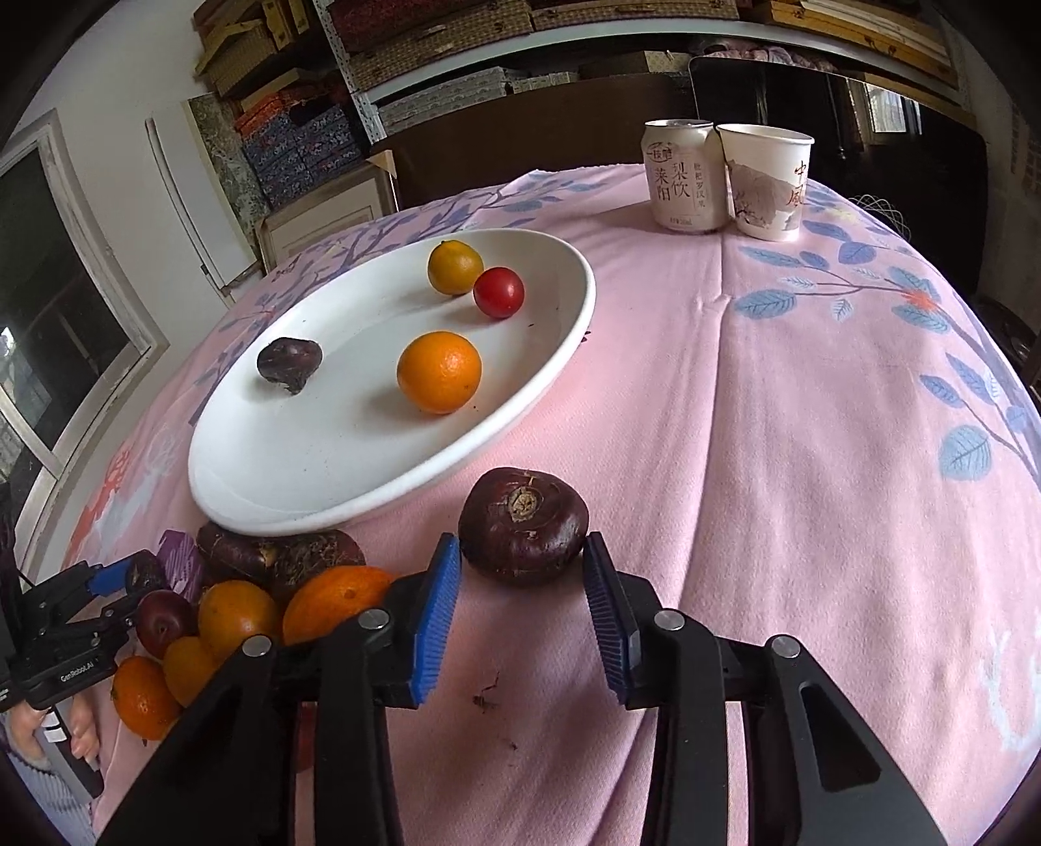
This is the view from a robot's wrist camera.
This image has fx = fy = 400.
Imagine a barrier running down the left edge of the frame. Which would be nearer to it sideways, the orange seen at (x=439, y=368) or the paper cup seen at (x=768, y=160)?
The orange.
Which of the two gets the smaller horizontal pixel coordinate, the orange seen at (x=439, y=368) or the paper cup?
The orange.
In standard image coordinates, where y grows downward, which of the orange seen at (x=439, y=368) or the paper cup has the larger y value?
The orange.
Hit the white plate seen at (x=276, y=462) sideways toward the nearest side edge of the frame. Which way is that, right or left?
Left.
